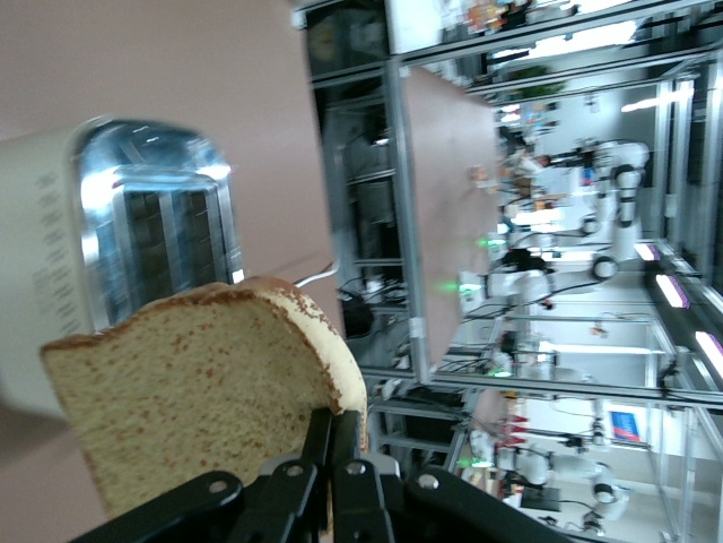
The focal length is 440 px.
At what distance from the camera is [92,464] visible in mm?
187

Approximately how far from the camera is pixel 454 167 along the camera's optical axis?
2.039 meters

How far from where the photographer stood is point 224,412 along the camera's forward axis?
16.2 cm

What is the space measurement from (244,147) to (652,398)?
1476 millimetres

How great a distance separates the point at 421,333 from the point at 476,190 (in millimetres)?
1219

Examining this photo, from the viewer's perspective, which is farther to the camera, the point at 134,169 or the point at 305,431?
the point at 134,169

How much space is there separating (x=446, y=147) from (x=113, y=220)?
1.763 metres

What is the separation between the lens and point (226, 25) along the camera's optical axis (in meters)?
0.662

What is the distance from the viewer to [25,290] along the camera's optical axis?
33.2 cm

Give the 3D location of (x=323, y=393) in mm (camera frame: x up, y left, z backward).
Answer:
(-40, 14, -147)

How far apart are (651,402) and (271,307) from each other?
167.3cm

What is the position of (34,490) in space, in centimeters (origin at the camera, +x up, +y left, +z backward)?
(-21.0, 32.0, -42.0)

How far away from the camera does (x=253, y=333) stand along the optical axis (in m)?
0.154

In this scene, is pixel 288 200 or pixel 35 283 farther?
pixel 288 200

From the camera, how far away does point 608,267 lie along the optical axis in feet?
6.185

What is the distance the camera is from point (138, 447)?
178 millimetres

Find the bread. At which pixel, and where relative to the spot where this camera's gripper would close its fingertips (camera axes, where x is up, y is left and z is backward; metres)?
(203, 396), offset (0.014, 0.049, 0.000)

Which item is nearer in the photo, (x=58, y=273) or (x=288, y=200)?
(x=58, y=273)
